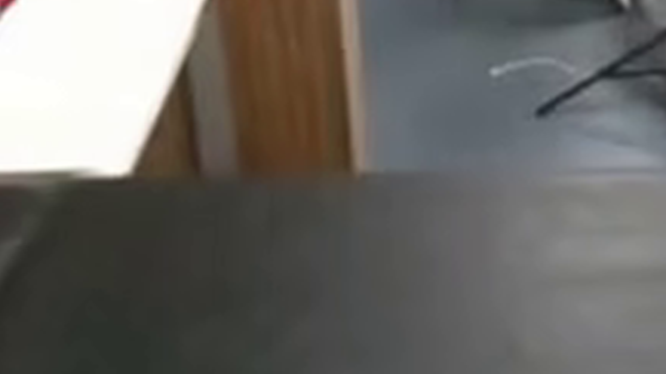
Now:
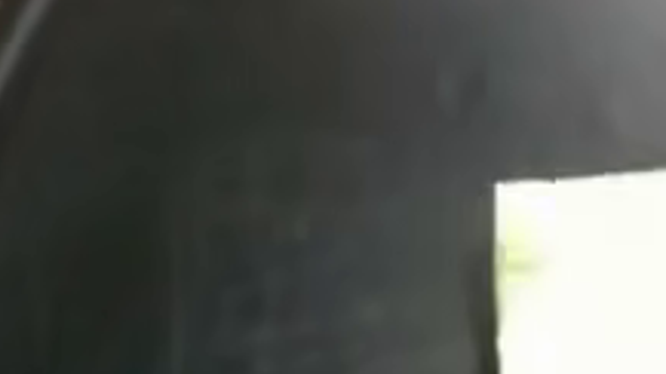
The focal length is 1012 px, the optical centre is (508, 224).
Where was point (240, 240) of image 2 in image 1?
out of view
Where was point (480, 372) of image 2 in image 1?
out of view
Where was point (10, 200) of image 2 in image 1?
out of view
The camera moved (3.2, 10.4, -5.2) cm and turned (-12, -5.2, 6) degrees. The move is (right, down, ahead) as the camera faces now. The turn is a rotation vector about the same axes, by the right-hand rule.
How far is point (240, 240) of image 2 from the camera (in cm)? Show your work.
Match in image 1: out of view, so can't triangulate
Estimated depth ≈ 35.2 cm
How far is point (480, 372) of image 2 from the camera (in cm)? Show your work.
Match in image 1: out of view, so can't triangulate
Estimated depth ≈ 29.7 cm
